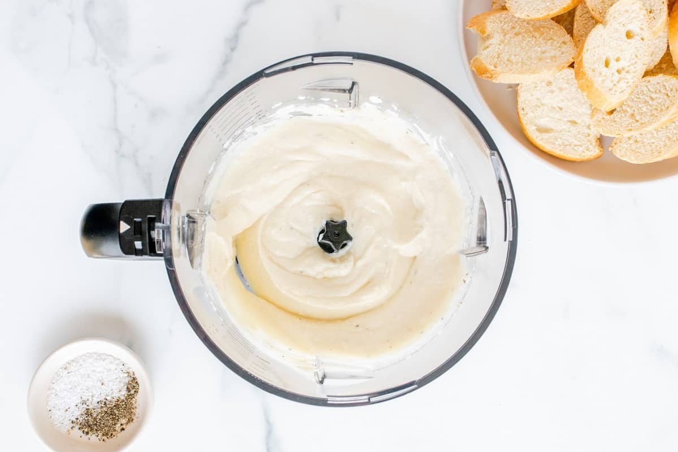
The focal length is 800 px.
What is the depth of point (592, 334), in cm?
53.3
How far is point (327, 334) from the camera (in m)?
0.484
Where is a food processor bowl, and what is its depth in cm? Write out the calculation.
Position in the image: (288, 96)
Endpoints: (81, 231), (515, 214)
Size in pixels = sqrt((515 - 81)**2 + (231 - 214)**2) = 434 px
Physical size ~ 26.0 cm
Distance from the camera = focal length * physical size / size in pixels = 800 * 26.0 / 434 = 47.9 cm
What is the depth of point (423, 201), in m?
0.485
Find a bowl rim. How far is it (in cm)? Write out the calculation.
Position in the image: (503, 194)
Endpoints: (332, 53), (373, 403)
Size in pixels = sqrt((373 - 332)**2 + (403 - 53)**2) = 352 px
Physical size ~ 20.6 cm
Distance from the camera = focal length * physical size / size in pixels = 800 * 20.6 / 352 = 46.8 cm
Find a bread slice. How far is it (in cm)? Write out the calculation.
Position in the image: (519, 47)
Endpoints: (478, 43), (573, 53)
Size in pixels = sqrt((573 - 478)**2 + (53 - 43)**2) = 96 px
Physical size ~ 5.6 cm
Distance from the camera = focal length * physical size / size in pixels = 800 * 5.6 / 96 = 46.7 cm
